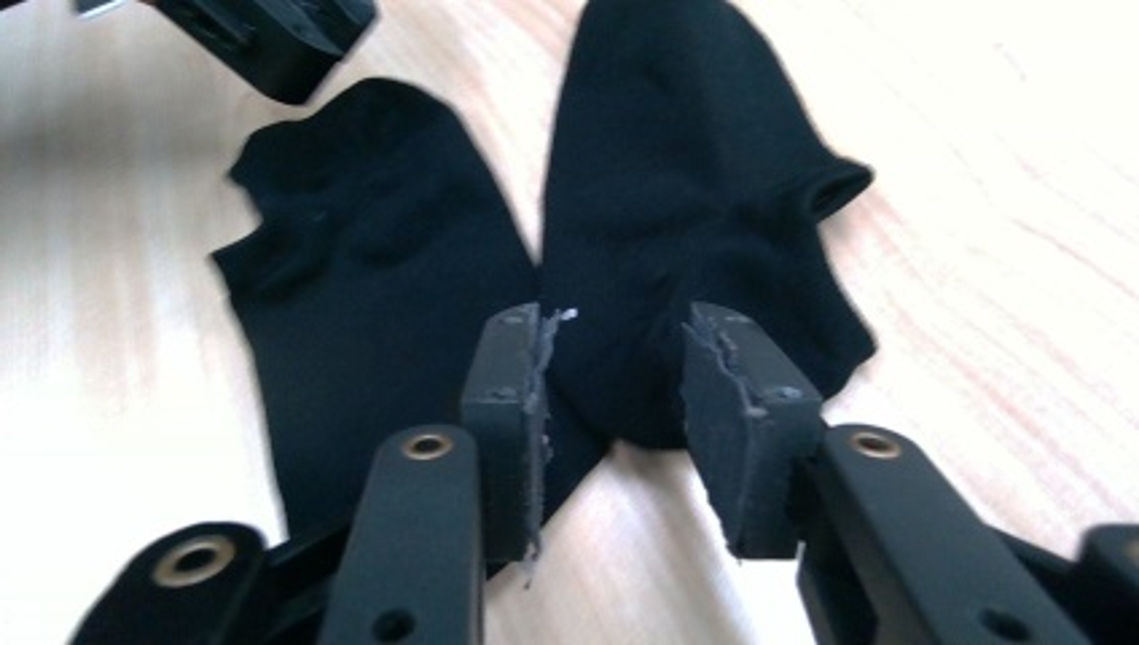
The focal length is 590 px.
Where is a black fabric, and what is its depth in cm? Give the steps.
Position in the image: (697, 181)
Edge pixels: (546, 224), (815, 224)
Span in the image = 815 − 546 = 269 px
True span ≈ 7.1 cm
Depth = focal length × true span / span in the image = 590 × 7.1 / 269 = 15.6 cm
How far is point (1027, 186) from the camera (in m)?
0.157
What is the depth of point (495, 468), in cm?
7.6
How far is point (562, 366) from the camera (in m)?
0.134
